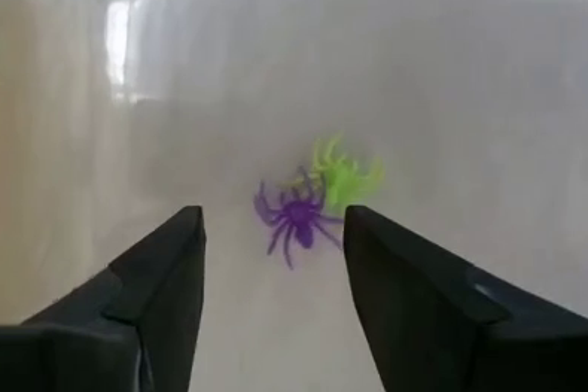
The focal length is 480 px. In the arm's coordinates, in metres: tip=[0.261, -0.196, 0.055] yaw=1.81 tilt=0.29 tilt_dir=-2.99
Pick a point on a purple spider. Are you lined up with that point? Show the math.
Purple spider: pixel (295, 219)
Going straight down, the gripper lands at: (258, 199)
Error right in the picture ≈ 0.012 m
Error up in the picture ≈ -0.007 m
Picture right, in the arm's axes = (cos(yaw), sin(yaw)) = (cos(1.81), sin(1.81)) = (-0.237, 0.972)
Picture up, in the arm's axes = (-sin(yaw), cos(yaw)) = (-0.972, -0.237)
Move = error right × picture right + error up × picture up = 0.012 × (-0.237, 0.972) + (-0.007) × (-0.972, -0.237) = (0.004, 0.013) m
New position = tip + move = (0.261, -0.196) + (0.004, 0.013) = (0.265, -0.183) m
Length of the move = √(0.004² + 0.013²) = 0.014 m
Lined up (within 0.02 m)? 0.014 < 0.02, so yes
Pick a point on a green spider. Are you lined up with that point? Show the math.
Green spider: pixel (343, 178)
Going straight down, the gripper lands at: (258, 199)
Error right in the picture ≈ 0.027 m
Error up in the picture ≈ 0.007 m
Picture right, in the arm's axes = (cos(yaw), sin(yaw)) = (cos(1.81), sin(1.81)) = (-0.237, 0.972)
Picture up, in the arm's axes = (-sin(yaw), cos(yaw)) = (-0.972, -0.237)
Move = error right × picture right + error up × picture up = 0.027 × (-0.237, 0.972) + 0.007 × (-0.972, -0.237) = (-0.013, 0.025) m
New position = tip + move = (0.261, -0.196) + (-0.013, 0.025) = (0.248, -0.171) m
Length of the move = √((-0.013)² + 0.025²) = 0.028 m
Lined up (within 0.02 m)? 0.028 ≥ 0.02, so no
